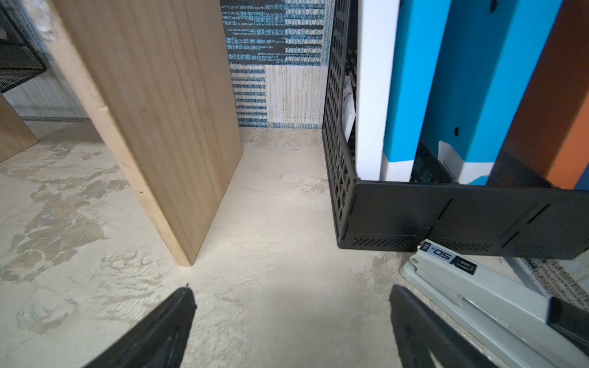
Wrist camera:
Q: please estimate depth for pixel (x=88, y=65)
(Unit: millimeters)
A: about 104 mm
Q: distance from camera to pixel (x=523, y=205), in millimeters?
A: about 181 mm
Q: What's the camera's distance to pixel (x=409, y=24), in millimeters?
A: about 123 mm
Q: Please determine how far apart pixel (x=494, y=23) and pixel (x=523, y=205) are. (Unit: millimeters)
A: about 142 mm
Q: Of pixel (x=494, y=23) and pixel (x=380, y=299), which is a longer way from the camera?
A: pixel (x=380, y=299)
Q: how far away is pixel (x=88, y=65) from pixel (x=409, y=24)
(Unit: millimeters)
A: about 176 mm
